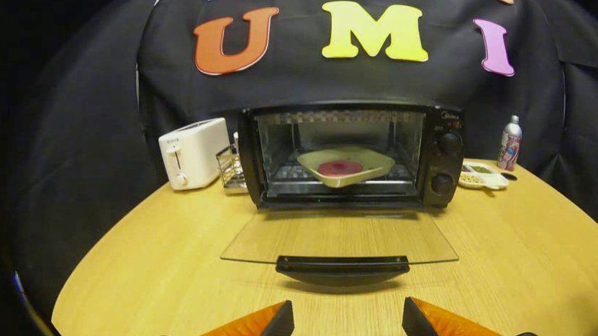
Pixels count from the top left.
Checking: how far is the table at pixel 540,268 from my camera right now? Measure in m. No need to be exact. ~0.14 meters
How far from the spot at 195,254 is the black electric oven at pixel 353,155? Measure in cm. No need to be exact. ~32 centimeters
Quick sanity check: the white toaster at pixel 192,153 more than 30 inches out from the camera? no
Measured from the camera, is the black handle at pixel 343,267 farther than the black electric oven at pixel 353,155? no
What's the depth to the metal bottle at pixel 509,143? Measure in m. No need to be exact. ~0.41 meters
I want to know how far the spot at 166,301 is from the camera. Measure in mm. ~200 millimeters
